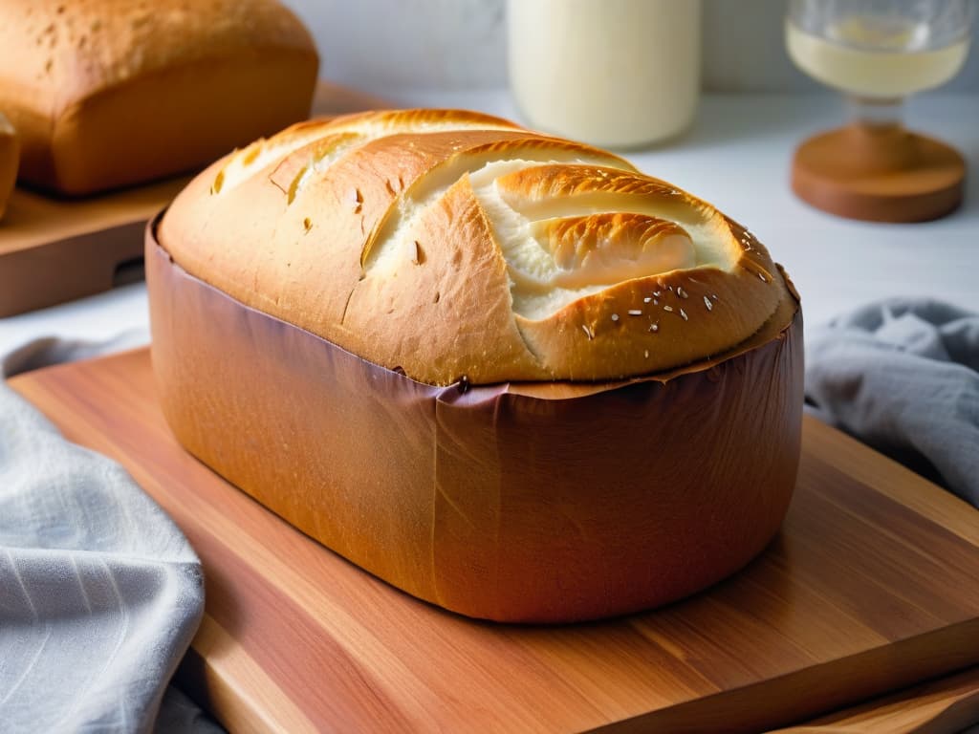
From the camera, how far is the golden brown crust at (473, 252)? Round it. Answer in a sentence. From the viewpoint of this photo, the golden brown crust at (473, 252) is 63 centimeters away.
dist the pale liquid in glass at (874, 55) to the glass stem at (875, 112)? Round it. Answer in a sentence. The estimated distance from the glass stem at (875, 112) to the pale liquid in glass at (874, 55) is 4 centimeters.
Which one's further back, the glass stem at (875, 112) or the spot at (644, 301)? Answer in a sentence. Between the glass stem at (875, 112) and the spot at (644, 301), the object deeper in the scene is the glass stem at (875, 112).
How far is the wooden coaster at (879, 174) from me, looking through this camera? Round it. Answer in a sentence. Seen from the camera, the wooden coaster at (879, 174) lies at a depth of 95 centimeters.
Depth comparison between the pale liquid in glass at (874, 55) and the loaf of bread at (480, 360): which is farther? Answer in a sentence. Of the pale liquid in glass at (874, 55) and the loaf of bread at (480, 360), the more distant from the viewpoint is the pale liquid in glass.
